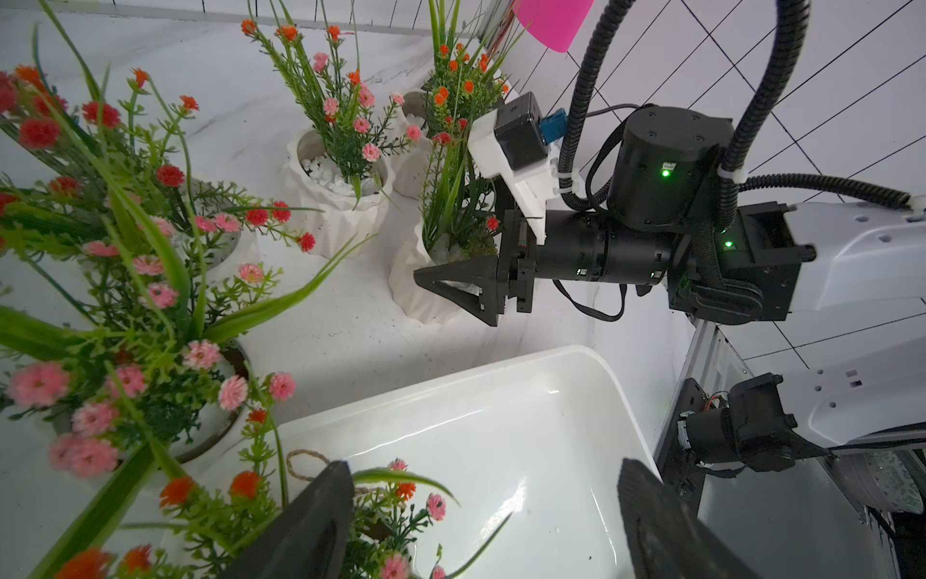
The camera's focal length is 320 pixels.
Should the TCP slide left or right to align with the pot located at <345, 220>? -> Left, I think.
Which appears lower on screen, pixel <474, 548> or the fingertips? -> Pixel <474, 548> is lower in the image.
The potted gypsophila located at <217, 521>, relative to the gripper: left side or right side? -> Hmm, left.
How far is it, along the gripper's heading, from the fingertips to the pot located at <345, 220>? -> 205 mm forward.
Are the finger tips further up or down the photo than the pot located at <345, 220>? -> In the photo, the finger tips appear further down.
